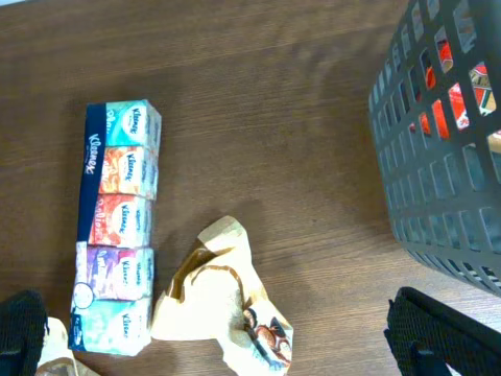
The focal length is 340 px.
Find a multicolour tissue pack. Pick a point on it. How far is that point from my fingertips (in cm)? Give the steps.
Where the fingertips would meet: pixel (223, 308), depth ≈ 9.5 cm
Multicolour tissue pack: pixel (111, 311), depth ≈ 33.9 cm
Forward = object depth − fingertip depth = 33.9 − 9.5 = 24.4 cm
Right of the fingertips ≈ -11.5 cm
Down from the fingertips ≈ 9.0 cm
Distance = √(forward² + right² + down²) = √(24.4² + (-11.5)² + 9.0²) = 28.4 cm
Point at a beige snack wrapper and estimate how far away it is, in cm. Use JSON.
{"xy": [215, 306], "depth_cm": 35.3}
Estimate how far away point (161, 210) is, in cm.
41.5
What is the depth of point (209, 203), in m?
0.411
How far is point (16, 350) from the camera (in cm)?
8.1
